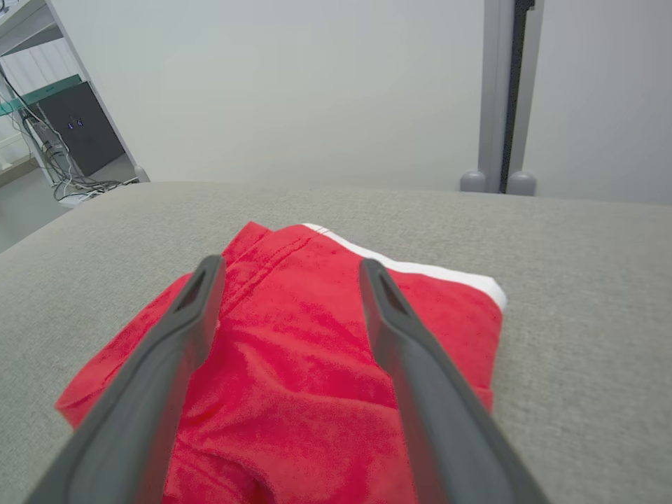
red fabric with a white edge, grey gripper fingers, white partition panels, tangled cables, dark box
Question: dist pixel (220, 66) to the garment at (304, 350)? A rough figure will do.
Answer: 728 mm

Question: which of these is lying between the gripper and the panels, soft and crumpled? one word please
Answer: fabric

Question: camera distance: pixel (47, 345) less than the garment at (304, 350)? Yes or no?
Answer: no

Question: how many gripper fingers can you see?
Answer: there are two gripper fingers in view.

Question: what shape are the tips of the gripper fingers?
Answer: rounded

